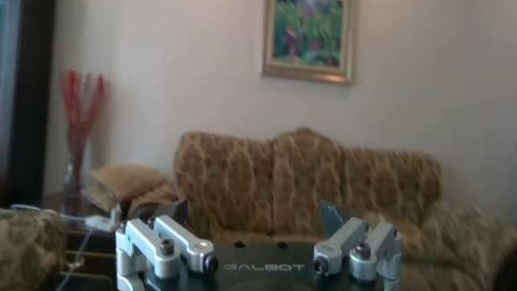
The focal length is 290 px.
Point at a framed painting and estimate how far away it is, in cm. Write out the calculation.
Position in the image: (309, 14)
Endpoints: (265, 28), (353, 32)
Size in pixels = sqrt((353 - 265)^2 + (32 - 28)^2) = 88 px
Physical size: about 77.6 cm
Distance from the camera = focal length * physical size / size in pixels = 290 * 77.6 / 88 = 255.7 cm
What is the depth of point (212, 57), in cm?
250.5
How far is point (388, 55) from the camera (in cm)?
254.3
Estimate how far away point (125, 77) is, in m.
2.471
